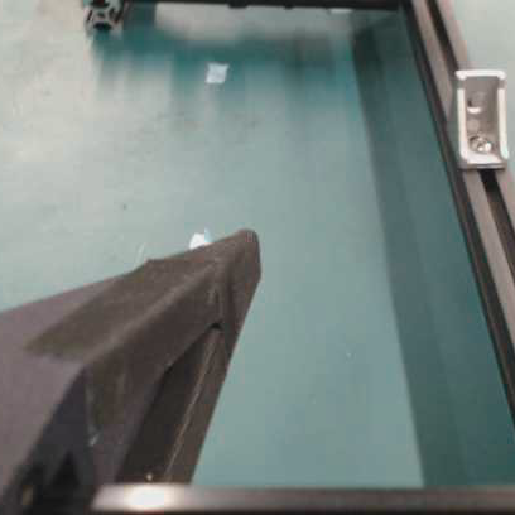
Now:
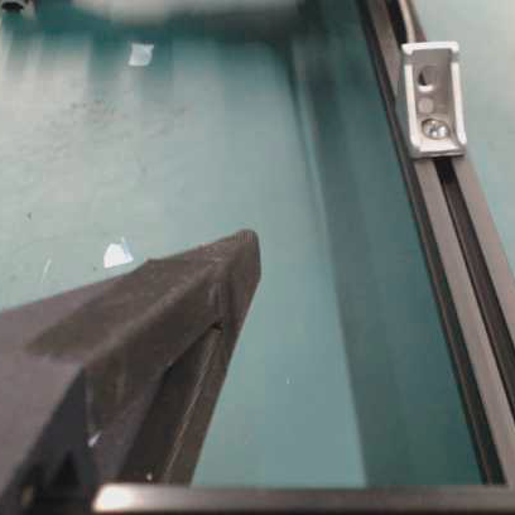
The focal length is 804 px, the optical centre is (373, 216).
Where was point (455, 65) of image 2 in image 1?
[500, 90]
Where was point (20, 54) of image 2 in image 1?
[111, 69]
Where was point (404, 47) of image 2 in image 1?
[457, 73]
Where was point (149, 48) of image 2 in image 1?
[224, 68]
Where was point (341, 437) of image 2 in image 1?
[394, 400]
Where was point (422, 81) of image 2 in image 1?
[470, 104]
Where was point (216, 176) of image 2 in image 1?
[284, 180]
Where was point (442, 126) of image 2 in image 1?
[487, 143]
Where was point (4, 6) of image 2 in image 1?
[95, 26]
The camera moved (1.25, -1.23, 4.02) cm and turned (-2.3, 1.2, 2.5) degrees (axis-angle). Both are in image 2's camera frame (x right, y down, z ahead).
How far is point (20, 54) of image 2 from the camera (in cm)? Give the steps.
In image 1: (111, 69)
Lens distortion: small
With the camera's turn undone = (111, 69) rotated by (2.3, -1.2, -2.5) degrees = (83, 46)
Disparity in x = 83 − 20 = 63 px
Pixels from centre = 83 − 373 = -290 px
Depth = (focal length × move right − pixels from centre × move ahead) ÷ disparity = (804 × 1.25 − (-290) × 4.02) ÷ 63 = (1005 − (-1165.8)) ÷ 63 = 2170.8 ÷ 63 = 34.5 cm
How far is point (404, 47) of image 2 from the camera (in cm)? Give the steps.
In image 1: (457, 73)
Lens distortion: small
With the camera's turn undone = (457, 73) rotated by (2.3, -1.2, -2.5) degrees = (434, 37)
Disparity in x = 434 − 404 = 30 px
Pixels from centre = 434 − 373 = 61 px
Depth = (focal length × move right − pixels from centre × move ahead) ÷ disparity = (804 × 1.25 − 61 × 4.02) ÷ 30 = (1005 − 245.22) ÷ 30 = 759.78 ÷ 30 = 25.3 cm
